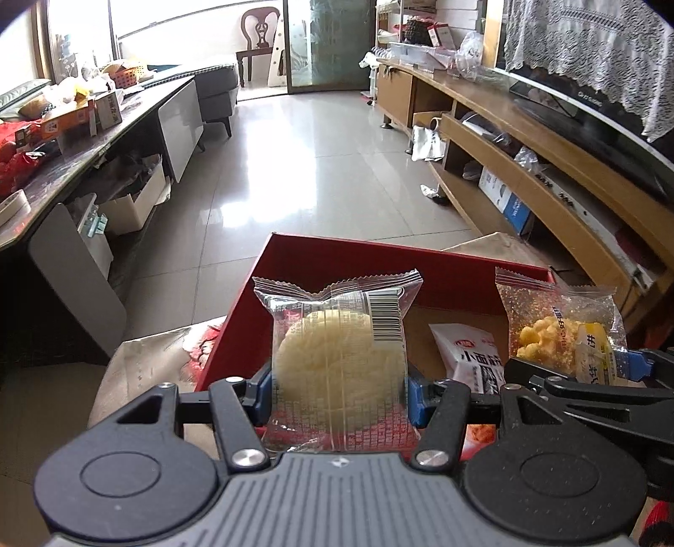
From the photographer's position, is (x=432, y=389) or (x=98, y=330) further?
(x=98, y=330)

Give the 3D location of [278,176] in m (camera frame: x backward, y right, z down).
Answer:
(-1.080, -0.224, -0.426)

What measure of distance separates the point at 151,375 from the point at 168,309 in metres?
0.449

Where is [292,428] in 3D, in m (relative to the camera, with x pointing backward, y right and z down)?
(-0.114, -0.018, 0.053)

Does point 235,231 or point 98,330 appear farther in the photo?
point 235,231

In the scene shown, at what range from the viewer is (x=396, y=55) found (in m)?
1.013

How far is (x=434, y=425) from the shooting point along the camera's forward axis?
7.5cm

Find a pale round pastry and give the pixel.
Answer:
(337,365)

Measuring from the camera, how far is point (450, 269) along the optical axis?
0.277 m

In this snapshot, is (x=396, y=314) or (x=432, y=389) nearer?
(x=432, y=389)

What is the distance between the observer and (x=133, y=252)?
23.55 inches

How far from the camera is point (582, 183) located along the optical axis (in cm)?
34.5

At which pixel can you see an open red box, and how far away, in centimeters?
(379, 263), 28.6 centimeters

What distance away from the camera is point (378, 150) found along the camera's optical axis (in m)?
1.252

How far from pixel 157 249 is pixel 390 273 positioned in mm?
774

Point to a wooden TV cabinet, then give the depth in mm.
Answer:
(526, 160), 493 mm

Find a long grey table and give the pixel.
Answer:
[84,144]

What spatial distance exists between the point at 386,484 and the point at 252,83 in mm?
3316

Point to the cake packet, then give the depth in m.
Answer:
(565, 336), 0.138 m

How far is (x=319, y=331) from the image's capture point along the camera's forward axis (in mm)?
123

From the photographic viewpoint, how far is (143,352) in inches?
10.71

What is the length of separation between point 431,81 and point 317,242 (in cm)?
80.7
